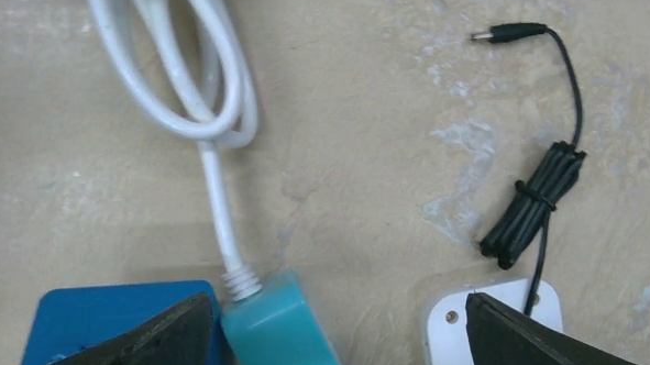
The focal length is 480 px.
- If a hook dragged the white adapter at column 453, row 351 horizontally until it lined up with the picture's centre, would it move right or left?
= left
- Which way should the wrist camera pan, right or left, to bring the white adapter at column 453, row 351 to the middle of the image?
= right
